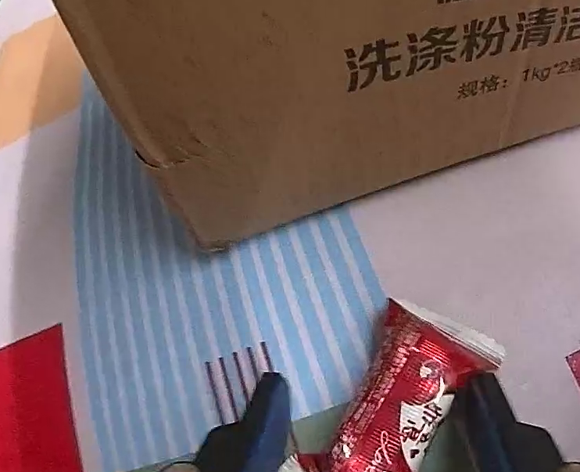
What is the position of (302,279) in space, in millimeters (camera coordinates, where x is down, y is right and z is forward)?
(13, 4, 143)

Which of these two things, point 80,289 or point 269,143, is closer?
point 269,143

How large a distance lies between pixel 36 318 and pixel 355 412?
0.120 metres

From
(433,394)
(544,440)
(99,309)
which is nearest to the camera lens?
(544,440)

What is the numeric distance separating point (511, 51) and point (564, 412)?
98 mm

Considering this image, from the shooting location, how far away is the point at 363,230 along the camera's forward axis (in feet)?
0.485

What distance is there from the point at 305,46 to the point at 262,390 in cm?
7.7

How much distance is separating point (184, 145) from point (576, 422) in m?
0.123

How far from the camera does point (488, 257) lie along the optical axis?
0.135 meters

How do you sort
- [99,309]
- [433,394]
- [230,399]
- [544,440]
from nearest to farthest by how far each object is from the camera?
1. [544,440]
2. [433,394]
3. [230,399]
4. [99,309]

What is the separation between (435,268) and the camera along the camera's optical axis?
13.7 centimetres

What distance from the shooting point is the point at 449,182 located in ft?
0.492

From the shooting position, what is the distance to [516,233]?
0.137 metres

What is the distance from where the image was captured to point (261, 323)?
139mm

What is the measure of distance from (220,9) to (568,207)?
0.400 ft

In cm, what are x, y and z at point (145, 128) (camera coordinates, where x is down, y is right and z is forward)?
(-2.3, -3.2, 10.1)

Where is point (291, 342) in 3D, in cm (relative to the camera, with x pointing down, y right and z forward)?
(3.0, 0.0, 13.4)

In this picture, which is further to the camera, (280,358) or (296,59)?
(280,358)

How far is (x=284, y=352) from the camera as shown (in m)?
0.133

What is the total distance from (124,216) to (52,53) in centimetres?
15.4

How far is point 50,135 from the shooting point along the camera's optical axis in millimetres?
207

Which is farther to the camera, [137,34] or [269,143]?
[269,143]

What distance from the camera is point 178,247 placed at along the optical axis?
0.520 feet
